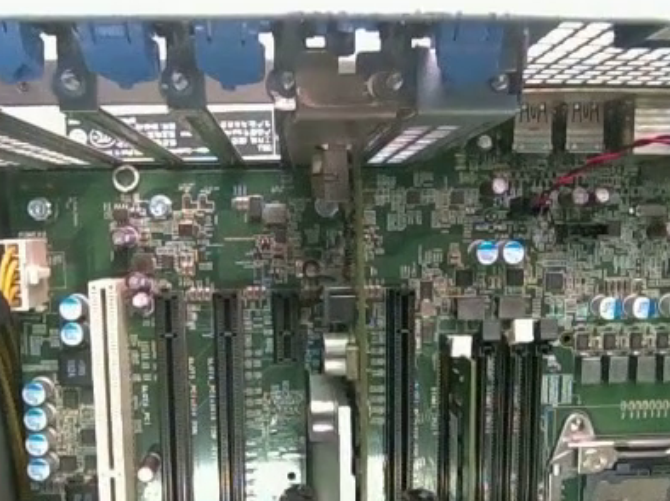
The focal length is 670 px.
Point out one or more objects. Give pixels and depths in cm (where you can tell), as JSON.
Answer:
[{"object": "gpu", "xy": [332, 484]}, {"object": "motherboard", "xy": [599, 230], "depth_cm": 23.5}]

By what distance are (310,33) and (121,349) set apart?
0.465 feet

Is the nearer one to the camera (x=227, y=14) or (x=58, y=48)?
(x=227, y=14)

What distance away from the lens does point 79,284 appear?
23.4 cm

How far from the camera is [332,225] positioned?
0.240 meters

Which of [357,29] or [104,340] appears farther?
[104,340]

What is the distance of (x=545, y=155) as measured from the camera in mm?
242

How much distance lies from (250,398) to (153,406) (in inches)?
1.38

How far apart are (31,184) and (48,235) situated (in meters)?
0.018

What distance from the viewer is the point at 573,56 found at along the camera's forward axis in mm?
173

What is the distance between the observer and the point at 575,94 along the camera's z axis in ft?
0.698

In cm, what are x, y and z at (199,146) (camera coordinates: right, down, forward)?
(-3.8, -2.9, 19.0)

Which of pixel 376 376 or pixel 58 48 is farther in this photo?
pixel 376 376

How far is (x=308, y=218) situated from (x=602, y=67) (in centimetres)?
10.5

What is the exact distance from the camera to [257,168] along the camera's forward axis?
238 millimetres

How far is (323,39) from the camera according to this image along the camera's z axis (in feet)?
0.423

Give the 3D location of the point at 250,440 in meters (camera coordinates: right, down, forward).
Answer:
(-0.031, 0.069, 0.239)

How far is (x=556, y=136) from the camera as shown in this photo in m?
0.235
